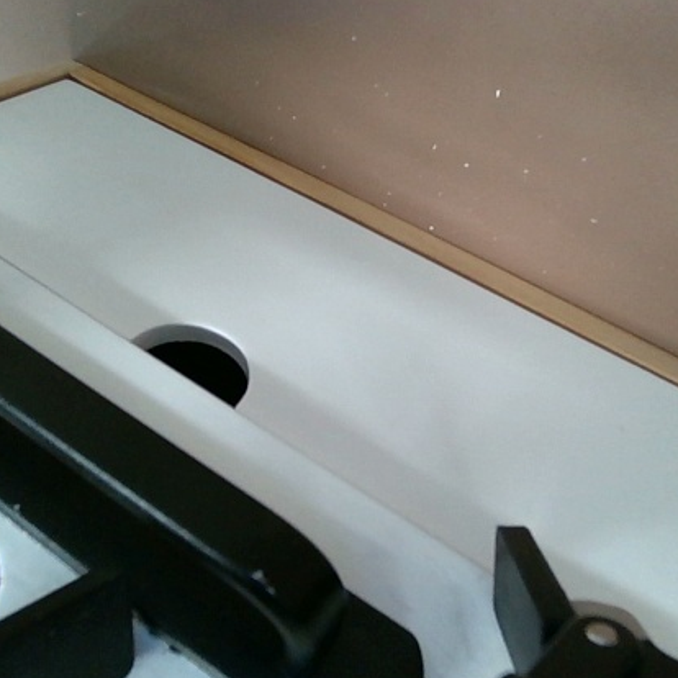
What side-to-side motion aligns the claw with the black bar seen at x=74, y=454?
Left: 4.6 cm
